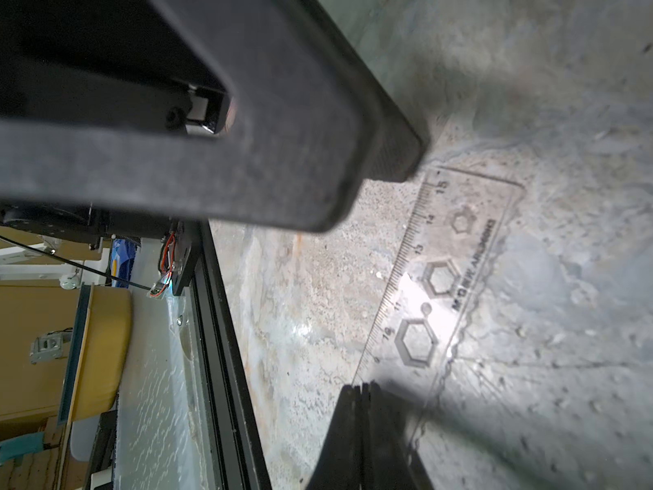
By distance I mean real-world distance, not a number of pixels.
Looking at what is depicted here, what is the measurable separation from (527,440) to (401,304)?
43 mm

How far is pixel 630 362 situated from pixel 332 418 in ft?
0.23

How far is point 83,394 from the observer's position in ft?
1.88

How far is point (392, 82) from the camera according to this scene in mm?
98

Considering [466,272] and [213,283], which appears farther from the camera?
[213,283]

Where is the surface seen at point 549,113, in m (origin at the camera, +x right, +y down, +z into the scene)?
(0.053, -0.029, 0.059)

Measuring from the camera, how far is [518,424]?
0.196 feet

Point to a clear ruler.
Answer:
(445, 276)

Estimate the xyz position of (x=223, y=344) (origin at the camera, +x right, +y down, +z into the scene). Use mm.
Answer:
(-69, 63, 199)

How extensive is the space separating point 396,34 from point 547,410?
4.62 inches

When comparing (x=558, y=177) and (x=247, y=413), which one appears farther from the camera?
(x=247, y=413)

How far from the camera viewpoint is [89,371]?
0.56 m

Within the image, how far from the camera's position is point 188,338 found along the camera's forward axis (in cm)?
25.8

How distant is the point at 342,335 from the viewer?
0.11 metres

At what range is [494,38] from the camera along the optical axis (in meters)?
0.07

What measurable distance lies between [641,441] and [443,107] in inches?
3.34

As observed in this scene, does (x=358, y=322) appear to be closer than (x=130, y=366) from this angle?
Yes

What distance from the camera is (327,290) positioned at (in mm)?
119
